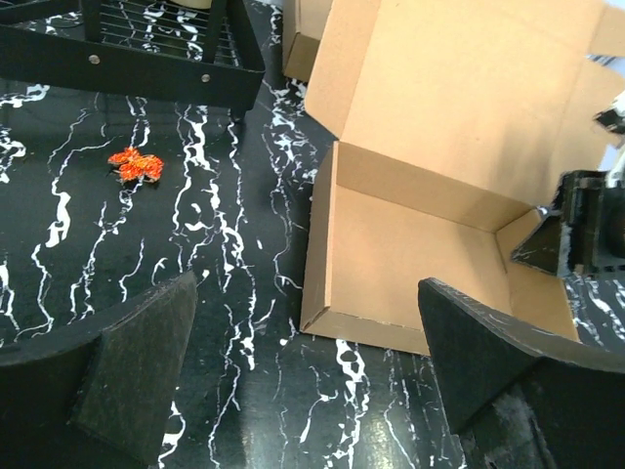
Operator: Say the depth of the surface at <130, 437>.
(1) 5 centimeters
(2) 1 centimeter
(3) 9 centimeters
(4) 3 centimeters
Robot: 3
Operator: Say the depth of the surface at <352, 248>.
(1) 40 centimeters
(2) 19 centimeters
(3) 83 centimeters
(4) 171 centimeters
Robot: 1
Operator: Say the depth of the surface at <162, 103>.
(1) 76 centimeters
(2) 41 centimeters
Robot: 2
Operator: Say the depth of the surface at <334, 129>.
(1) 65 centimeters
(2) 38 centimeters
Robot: 2
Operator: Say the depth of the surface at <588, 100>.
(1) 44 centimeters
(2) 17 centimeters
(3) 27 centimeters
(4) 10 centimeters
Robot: 1
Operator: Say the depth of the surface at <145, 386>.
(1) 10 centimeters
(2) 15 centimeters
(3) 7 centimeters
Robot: 1
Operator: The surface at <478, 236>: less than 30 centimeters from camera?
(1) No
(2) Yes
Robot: 1
